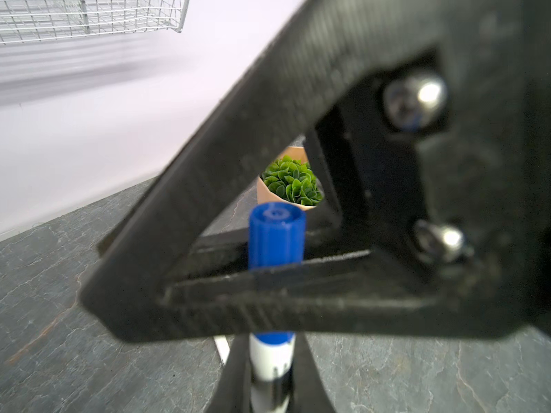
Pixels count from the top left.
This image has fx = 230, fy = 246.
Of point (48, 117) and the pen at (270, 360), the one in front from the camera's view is the pen at (270, 360).
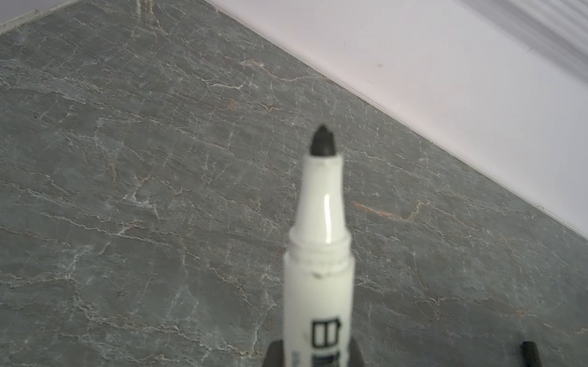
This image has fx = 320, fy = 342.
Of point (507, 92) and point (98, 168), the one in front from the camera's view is point (98, 168).
